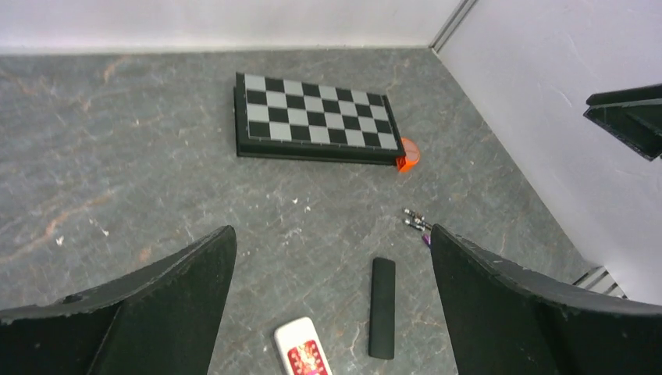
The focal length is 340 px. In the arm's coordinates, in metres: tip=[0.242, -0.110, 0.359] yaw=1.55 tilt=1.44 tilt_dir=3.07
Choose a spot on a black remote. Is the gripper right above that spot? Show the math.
Black remote: pixel (382, 294)
Going straight down, the gripper lands at: (238, 338)
Error right in the picture ≈ 0.212 m
Error up in the picture ≈ 0.071 m
Picture right, in the arm's axes = (cos(yaw), sin(yaw)) = (cos(1.55), sin(1.55)) = (0.021, 1.000)
Picture up, in the arm's axes = (-sin(yaw), cos(yaw)) = (-1.000, 0.021)
Move = error right × picture right + error up × picture up = 0.212 × (0.021, 1.000) + 0.071 × (-1.000, 0.021) = (-0.067, 0.213) m
Goal = tip + move = (0.242, -0.110) + (-0.067, 0.213) = (0.175, 0.103) m
Distance to move = √((-0.067)² + 0.213²) = 0.223 m
Lined up (within 0.02 m)? 0.223 ≥ 0.02, so no
